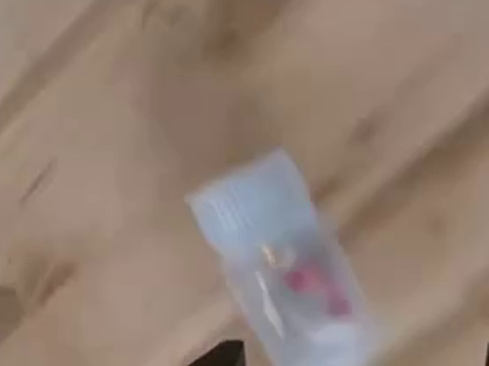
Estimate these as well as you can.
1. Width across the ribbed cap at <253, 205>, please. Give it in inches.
0.9 in
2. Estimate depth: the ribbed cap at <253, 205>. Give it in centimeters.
17.0 cm
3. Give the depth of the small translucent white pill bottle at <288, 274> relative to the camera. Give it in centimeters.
17.6 cm
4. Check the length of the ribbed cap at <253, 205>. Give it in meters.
0.034 m
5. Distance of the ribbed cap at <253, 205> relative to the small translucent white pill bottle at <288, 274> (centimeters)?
2.4 cm
